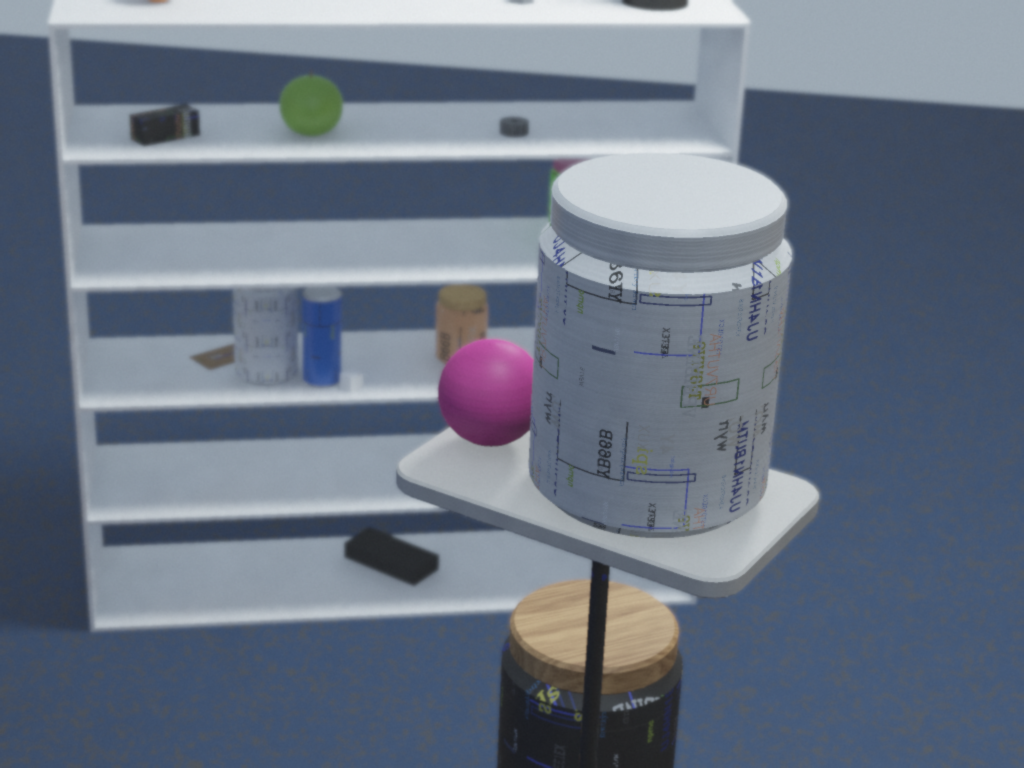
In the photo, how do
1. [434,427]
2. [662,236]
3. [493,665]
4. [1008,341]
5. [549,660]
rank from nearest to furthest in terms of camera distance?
1. [662,236]
2. [549,660]
3. [493,665]
4. [434,427]
5. [1008,341]

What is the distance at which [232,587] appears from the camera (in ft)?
9.065

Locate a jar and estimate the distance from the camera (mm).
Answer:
(658,342), 613 mm

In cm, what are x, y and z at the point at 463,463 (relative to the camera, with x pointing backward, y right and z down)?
(-69.5, -1.8, 2.9)

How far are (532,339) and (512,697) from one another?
1.900 m

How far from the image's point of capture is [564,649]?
0.853 meters

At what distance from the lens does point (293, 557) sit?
9.333ft

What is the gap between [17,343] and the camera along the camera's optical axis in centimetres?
350.3

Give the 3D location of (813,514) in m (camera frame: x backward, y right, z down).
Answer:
(-0.681, 0.108, 0.047)

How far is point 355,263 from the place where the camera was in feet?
8.333

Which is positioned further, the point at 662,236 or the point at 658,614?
the point at 658,614

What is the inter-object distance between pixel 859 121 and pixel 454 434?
435.2 cm

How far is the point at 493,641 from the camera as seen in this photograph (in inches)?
105.22

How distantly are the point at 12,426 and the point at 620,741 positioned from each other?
251.5 cm

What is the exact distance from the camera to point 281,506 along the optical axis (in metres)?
2.636

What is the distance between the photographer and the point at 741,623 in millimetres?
2738

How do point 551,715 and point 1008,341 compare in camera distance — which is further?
point 1008,341

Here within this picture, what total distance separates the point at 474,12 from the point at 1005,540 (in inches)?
48.62
